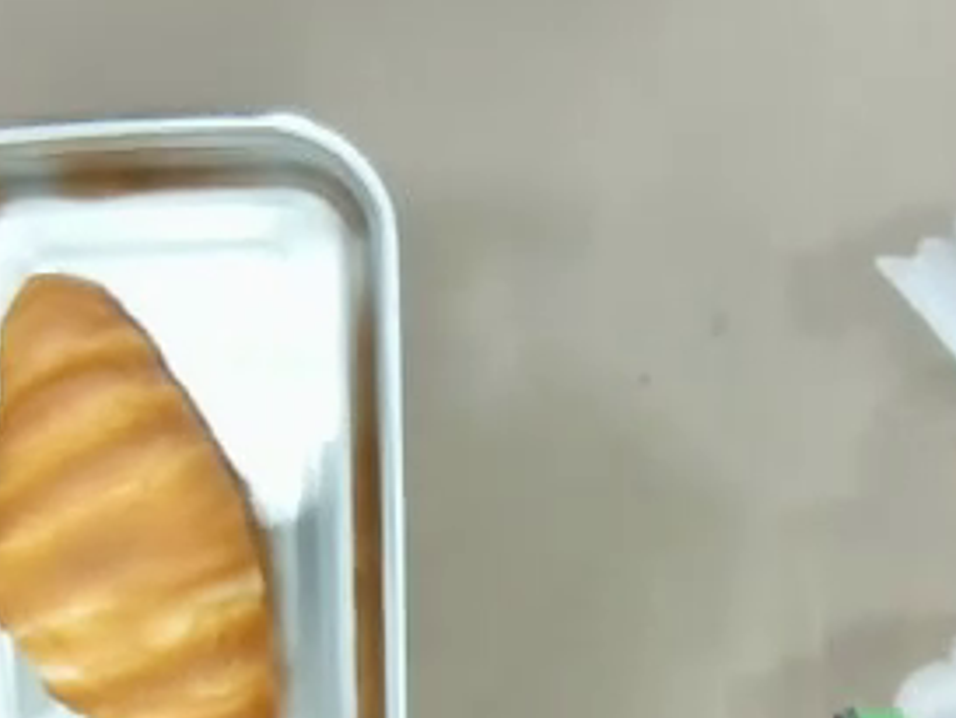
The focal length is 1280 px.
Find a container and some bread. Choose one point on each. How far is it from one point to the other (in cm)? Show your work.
Container: pixel (243, 232), depth ≈ 32.6 cm
Bread: pixel (127, 579), depth ≈ 29.5 cm
Difference in the image plane ≈ 9.0 cm
Depth difference = 32.6 - 29.5 = 3.1 cm
Total distance = √(difference in the image plane² + depth difference²) = √(9.0² + 3.1²) = 9.5 cm
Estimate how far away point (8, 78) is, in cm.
32.1
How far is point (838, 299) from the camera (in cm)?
33.7
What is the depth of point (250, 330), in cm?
33.0
